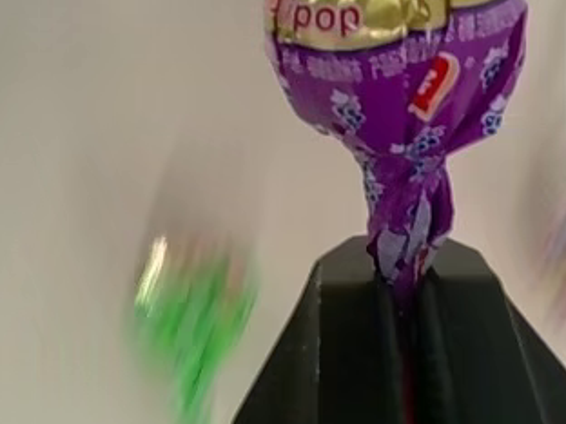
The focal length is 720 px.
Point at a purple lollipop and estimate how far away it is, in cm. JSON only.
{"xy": [396, 22], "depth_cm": 7.1}
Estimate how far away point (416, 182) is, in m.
0.078
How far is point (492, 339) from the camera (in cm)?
7.2
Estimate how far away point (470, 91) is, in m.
0.075
